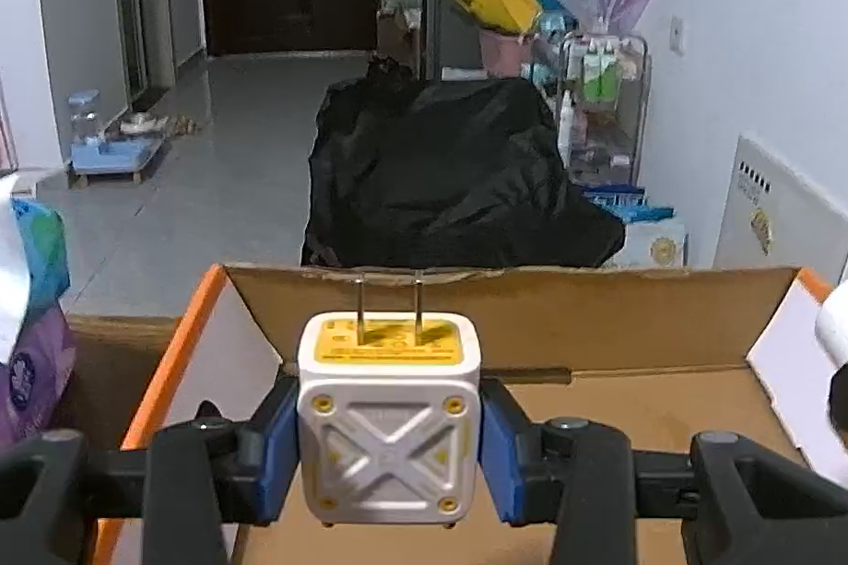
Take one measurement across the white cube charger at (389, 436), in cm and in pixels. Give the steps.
Physical size ≈ 4.6 cm
Opposite edges: (389, 313), (389, 523)
Apparent size = 523 − 313 = 210 px
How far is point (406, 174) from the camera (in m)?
1.377
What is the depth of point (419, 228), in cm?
137.5
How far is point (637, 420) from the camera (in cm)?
34.0
